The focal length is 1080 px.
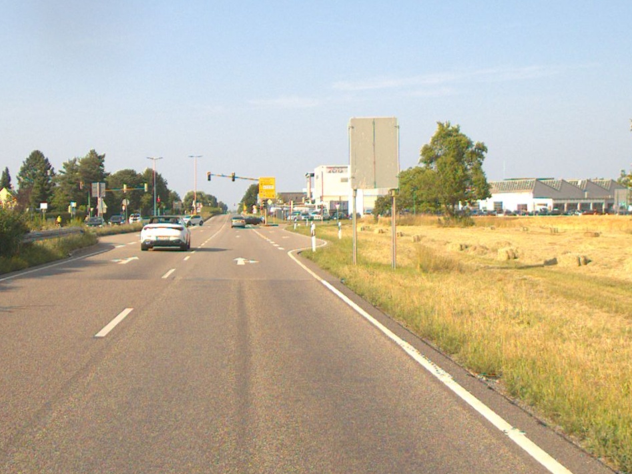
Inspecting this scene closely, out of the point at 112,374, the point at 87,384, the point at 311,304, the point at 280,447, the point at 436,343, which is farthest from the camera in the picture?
the point at 311,304

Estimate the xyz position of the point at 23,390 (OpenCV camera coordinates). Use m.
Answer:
(-2.53, 1.26, 9.20)

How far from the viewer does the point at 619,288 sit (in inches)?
981

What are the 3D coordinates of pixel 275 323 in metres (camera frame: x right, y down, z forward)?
(-0.57, 1.15, 15.14)

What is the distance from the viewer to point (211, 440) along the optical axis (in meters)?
7.30

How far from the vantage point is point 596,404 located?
851cm

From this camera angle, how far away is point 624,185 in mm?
53354

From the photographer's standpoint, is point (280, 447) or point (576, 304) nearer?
point (280, 447)

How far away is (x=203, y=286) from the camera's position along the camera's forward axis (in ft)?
73.6

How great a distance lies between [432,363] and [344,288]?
1088 centimetres

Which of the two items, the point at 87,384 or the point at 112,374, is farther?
the point at 112,374

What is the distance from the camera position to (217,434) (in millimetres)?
7552

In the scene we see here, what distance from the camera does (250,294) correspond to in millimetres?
20094

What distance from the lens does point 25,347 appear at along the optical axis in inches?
475

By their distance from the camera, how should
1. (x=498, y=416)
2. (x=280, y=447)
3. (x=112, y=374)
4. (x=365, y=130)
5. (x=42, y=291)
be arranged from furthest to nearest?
1. (x=365, y=130)
2. (x=42, y=291)
3. (x=112, y=374)
4. (x=498, y=416)
5. (x=280, y=447)

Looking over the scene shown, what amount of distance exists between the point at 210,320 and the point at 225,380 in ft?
17.8

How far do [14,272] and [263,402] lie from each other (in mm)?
19731

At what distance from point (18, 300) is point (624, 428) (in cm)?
1268

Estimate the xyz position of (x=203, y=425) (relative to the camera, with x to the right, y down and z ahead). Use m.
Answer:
(-0.81, 1.30, 7.79)

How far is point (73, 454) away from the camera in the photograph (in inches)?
269

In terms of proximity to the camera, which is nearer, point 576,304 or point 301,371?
point 301,371

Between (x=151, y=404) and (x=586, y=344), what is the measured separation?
21.6 ft

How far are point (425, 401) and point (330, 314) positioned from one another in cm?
753
